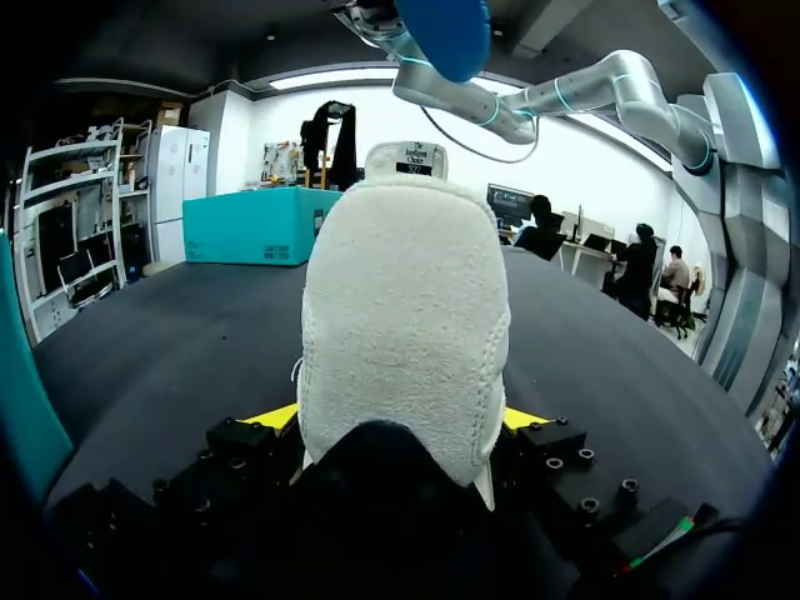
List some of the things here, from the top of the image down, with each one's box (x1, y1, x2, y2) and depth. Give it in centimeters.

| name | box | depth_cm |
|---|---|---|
| black garment | [301, 101, 358, 191] | 212.6 |
| black computer monitor | [488, 184, 534, 229] | 282.3 |
| teal box | [184, 188, 342, 266] | 40.8 |
| black office chair | [515, 226, 566, 261] | 195.8 |
| black computer monitor | [584, 234, 610, 252] | 253.3 |
| white desk | [552, 241, 611, 290] | 297.8 |

